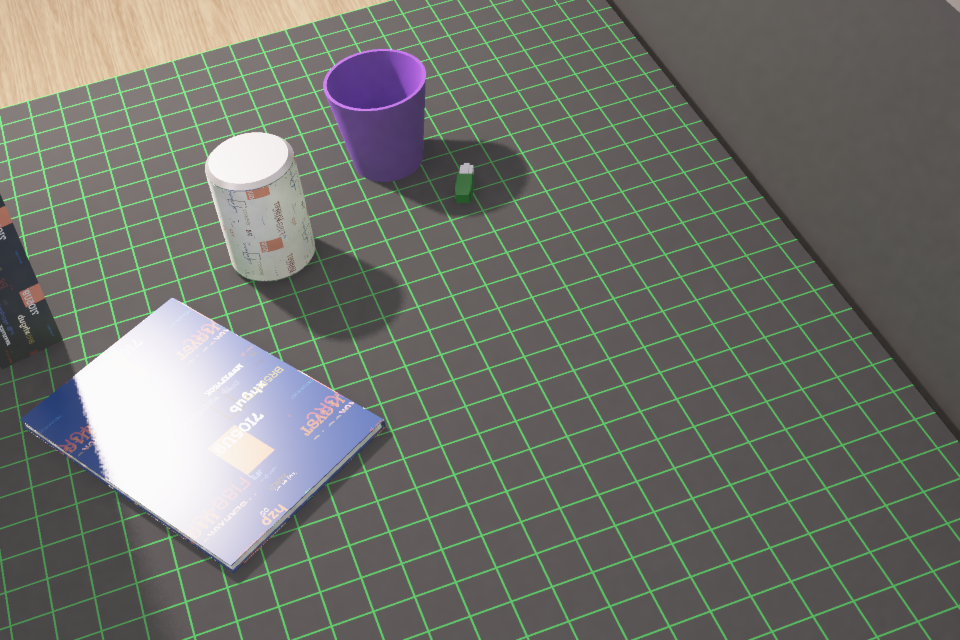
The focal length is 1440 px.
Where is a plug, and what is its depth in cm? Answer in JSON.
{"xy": [464, 184], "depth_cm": 128.9}
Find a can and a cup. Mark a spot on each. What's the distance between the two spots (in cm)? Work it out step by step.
Can: pixel (261, 206), depth: about 117.7 cm
Cup: pixel (382, 130), depth: about 126.7 cm
Gap across the image: about 11.8 cm
Depth gap = 126.7 - 117.7 = 9.0 cm
Straight-line distance = sqrt(gap across the image^2 + depth gap^2) = sqrt(11.8^2 + 9.0^2) = 14.8 cm
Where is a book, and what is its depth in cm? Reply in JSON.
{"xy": [204, 431], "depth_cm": 111.4}
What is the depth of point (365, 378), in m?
1.151
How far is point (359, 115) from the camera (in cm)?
125.3
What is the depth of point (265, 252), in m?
1.212
